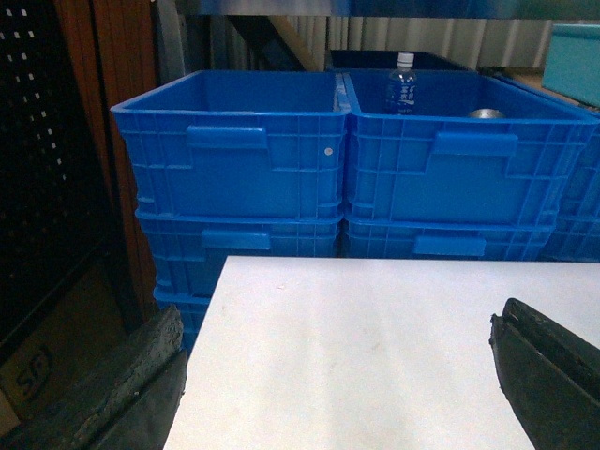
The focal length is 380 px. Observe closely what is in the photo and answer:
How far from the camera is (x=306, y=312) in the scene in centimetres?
46.9

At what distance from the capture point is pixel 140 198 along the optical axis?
0.55 m

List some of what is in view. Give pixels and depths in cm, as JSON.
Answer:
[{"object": "dark wooden cabinet", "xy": [56, 187], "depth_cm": 82.4}]

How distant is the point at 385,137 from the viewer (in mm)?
492

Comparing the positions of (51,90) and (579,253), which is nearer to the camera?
(579,253)

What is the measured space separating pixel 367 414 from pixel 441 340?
0.14m

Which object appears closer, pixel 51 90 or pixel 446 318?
pixel 446 318

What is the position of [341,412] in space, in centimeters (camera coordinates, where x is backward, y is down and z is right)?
(-35.0, 16.6, 3.1)

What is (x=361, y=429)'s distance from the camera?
1.096ft

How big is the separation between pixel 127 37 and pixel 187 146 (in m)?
0.48

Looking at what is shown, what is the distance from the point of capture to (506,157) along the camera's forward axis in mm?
498

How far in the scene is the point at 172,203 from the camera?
547mm

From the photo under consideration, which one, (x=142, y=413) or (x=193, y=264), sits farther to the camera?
(x=193, y=264)

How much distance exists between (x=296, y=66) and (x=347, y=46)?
2.422 ft

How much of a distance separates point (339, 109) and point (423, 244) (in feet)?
0.75

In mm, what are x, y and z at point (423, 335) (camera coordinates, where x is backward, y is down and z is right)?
(-437, 118, 133)

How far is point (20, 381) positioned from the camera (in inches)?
29.72

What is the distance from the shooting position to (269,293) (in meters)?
0.50
